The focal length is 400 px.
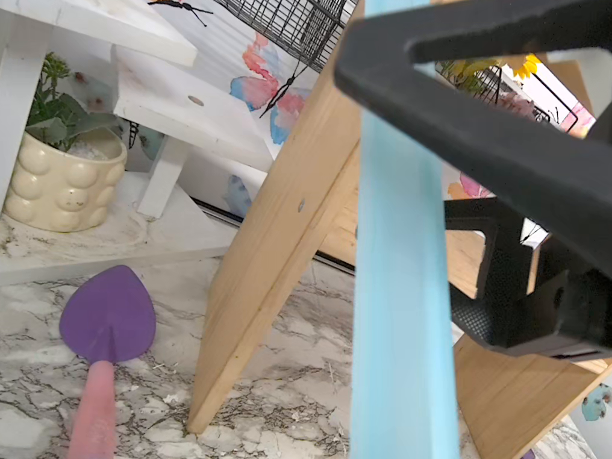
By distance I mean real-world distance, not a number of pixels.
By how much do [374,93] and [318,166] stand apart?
0.24 meters

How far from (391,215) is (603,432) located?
36.66 inches

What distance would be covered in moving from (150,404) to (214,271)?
198 mm

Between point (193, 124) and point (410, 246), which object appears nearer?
point (410, 246)

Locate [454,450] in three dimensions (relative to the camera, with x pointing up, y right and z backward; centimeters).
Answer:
(-3.7, 2.6, -6.6)

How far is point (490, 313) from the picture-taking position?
0.456ft

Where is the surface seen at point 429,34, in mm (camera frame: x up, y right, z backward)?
(32, 22, -69)

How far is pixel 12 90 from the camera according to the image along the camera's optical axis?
37.6 cm

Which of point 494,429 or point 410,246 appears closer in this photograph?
point 410,246

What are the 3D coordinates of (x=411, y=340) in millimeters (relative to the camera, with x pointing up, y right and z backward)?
(-20, 20, -74)

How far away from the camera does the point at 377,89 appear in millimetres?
67

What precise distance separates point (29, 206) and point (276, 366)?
10.51 inches

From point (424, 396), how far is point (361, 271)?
0.085 feet

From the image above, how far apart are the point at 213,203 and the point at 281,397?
0.36 m

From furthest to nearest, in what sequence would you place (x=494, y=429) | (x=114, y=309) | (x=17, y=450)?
(x=494, y=429), (x=114, y=309), (x=17, y=450)

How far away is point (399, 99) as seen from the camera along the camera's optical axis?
65mm

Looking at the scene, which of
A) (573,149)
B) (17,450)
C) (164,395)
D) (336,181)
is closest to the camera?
(573,149)

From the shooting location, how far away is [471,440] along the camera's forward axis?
0.51 m

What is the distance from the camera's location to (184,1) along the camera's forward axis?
55.9 cm

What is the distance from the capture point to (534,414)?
0.45 metres

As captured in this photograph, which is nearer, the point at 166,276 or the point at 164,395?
the point at 164,395

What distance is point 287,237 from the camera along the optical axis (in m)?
0.31

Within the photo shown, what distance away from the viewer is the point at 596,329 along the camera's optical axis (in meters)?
0.09
